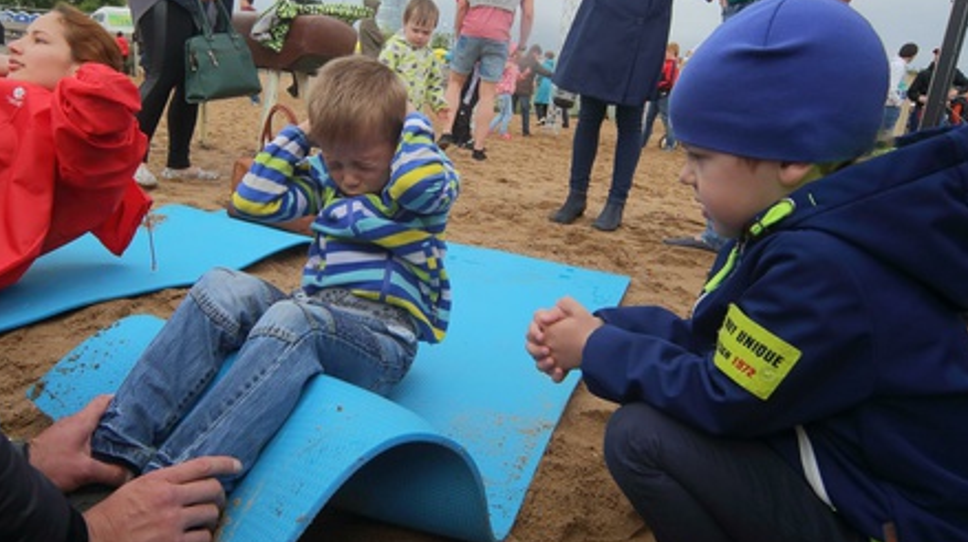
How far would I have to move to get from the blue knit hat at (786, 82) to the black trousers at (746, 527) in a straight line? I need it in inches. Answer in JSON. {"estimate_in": 19.2}
